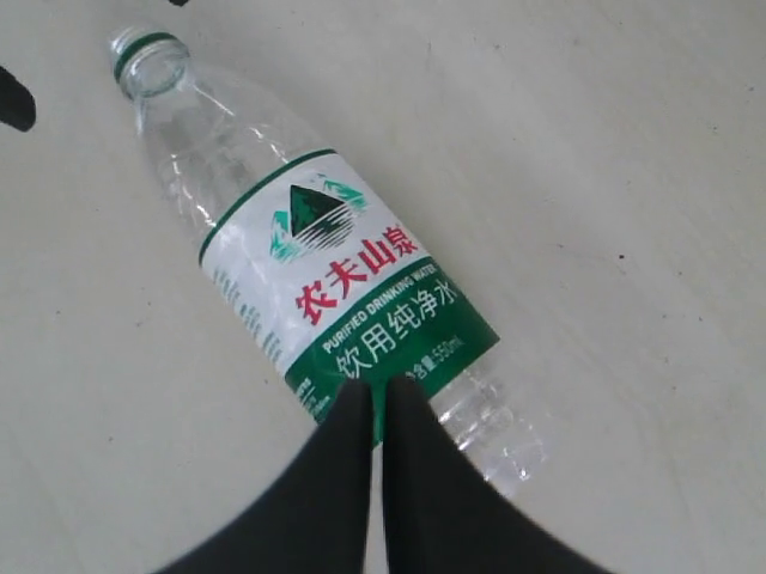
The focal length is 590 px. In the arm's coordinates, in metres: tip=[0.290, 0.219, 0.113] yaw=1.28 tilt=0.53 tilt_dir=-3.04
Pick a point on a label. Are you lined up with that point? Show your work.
Label: pixel (360, 311)
Going straight down, the gripper lands at: (417, 393)
Offset right in the picture ≈ -0.018 m
Offset up in the picture ≈ 0.025 m
Picture right, in the arm's axes = (cos(yaw), sin(yaw)) = (cos(1.28), sin(1.28)) = (0.287, 0.958)
Picture up, in the arm's axes = (-sin(yaw), cos(yaw)) = (-0.958, 0.287)
Move = offset right · picture right + offset up · picture up = -0.018 · (0.287, 0.958) + 0.025 · (-0.958, 0.287) = (-0.029, -0.010) m
New position = tip + move = (0.290, 0.219) + (-0.029, -0.010) = (0.261, 0.209) m
Distance to move = √((-0.029)² + (-0.010)²) = 0.031 m
Lined up (within 0.02 m)? 0.031 ≥ 0.02, so no
